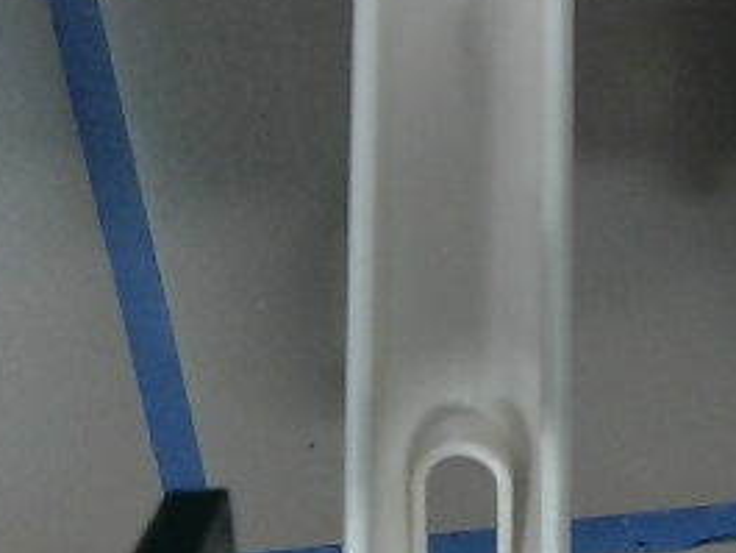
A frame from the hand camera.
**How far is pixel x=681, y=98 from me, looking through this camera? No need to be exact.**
approx. 24 cm

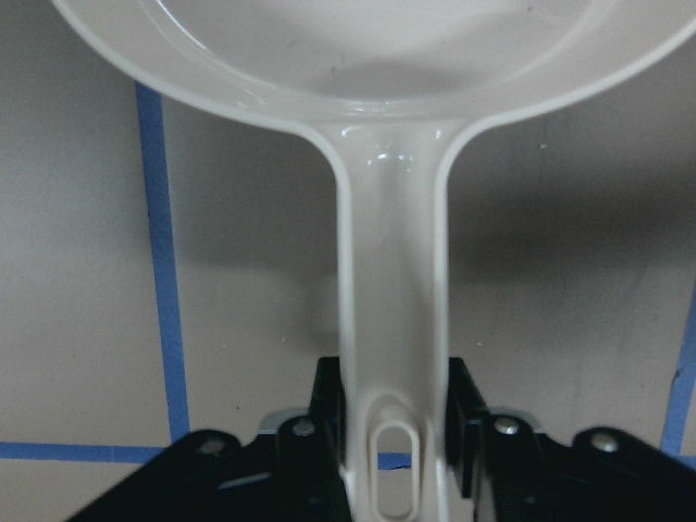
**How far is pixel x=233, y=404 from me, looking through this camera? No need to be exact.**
approx. 24 cm

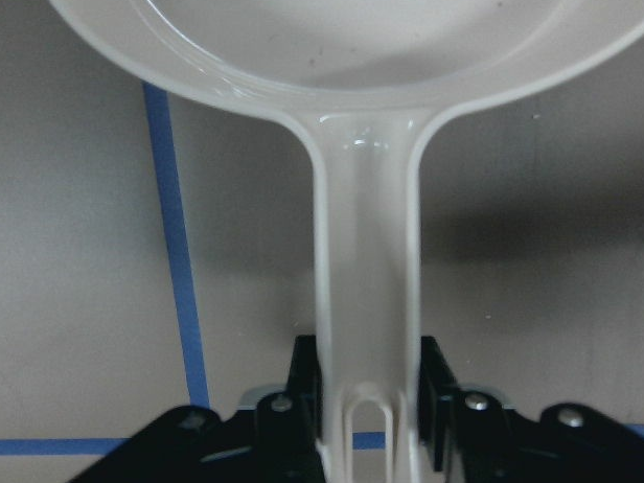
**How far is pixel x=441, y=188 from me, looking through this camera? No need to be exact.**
approx. 21 cm

